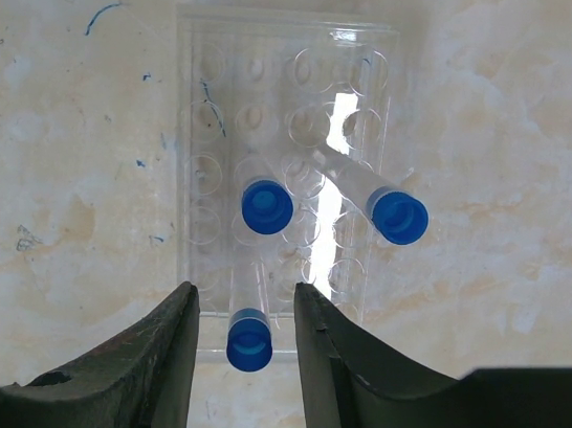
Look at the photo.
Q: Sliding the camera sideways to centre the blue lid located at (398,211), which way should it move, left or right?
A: right
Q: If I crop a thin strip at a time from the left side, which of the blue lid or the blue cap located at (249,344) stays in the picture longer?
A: the blue lid
